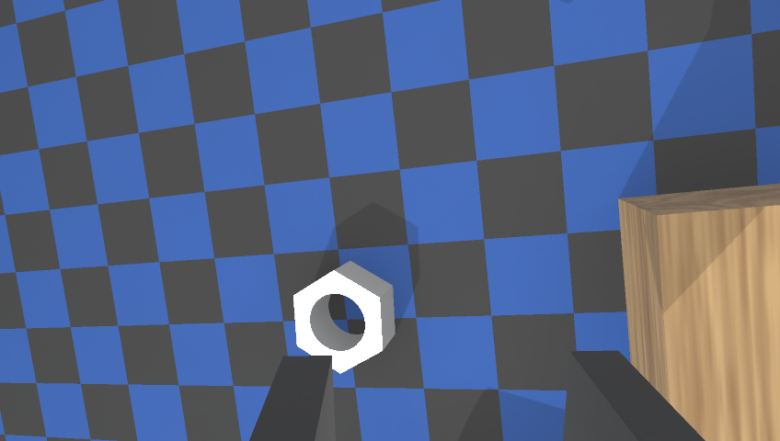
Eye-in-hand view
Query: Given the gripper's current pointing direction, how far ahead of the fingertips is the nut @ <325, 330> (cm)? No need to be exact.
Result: 6
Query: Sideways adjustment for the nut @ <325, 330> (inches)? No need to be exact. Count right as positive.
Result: -1
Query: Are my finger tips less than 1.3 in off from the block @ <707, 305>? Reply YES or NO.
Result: NO
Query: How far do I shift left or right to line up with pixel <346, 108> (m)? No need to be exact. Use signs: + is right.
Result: -0.02
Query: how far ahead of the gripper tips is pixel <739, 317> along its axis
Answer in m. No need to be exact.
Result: 0.01
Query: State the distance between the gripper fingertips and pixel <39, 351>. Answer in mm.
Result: 180
